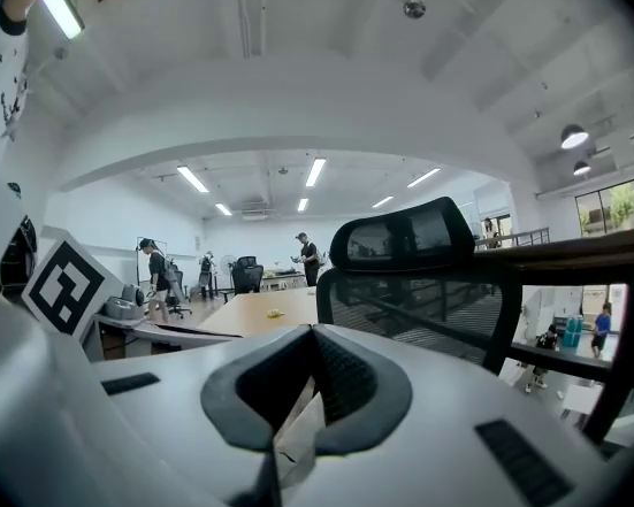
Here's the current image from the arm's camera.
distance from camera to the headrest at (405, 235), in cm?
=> Maybe 41.8 cm.
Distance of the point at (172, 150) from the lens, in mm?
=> About 1150 mm from the camera.
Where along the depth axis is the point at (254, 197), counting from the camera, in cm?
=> Estimated at 529.3 cm.
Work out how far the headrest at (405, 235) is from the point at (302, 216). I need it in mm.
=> It's about 5585 mm.
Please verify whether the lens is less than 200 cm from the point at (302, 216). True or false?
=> False.
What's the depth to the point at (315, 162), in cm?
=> Looks like 303.5 cm.
